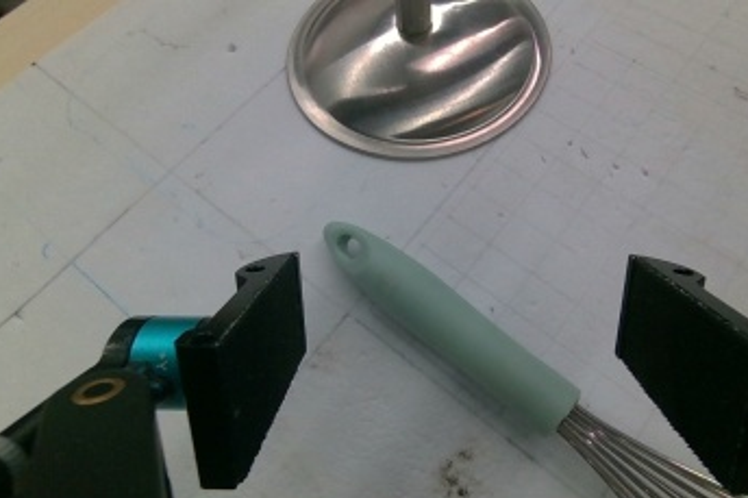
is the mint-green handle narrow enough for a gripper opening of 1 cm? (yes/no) no
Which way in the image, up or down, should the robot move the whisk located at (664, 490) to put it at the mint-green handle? up
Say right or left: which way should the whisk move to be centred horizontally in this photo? left
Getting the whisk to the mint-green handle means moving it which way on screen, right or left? left
